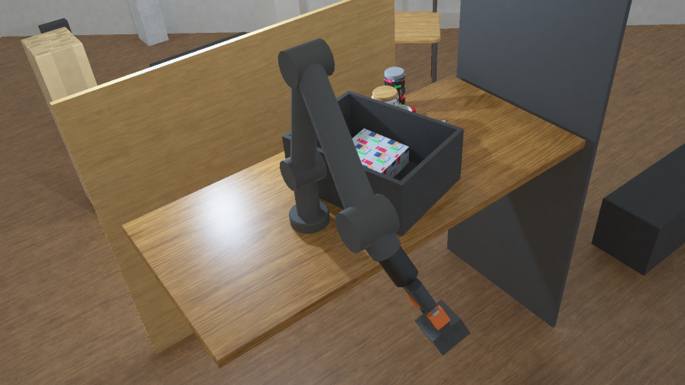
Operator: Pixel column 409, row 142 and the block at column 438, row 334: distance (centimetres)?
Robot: About 73 centimetres
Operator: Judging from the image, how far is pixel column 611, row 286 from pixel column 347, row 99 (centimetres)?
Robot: About 152 centimetres
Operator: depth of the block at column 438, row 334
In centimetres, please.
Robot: About 121 centimetres
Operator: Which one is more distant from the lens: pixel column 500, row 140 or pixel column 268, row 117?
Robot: Pixel column 268, row 117
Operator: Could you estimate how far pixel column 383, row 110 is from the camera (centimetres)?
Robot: About 180 centimetres
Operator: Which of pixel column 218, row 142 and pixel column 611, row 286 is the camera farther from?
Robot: Pixel column 611, row 286
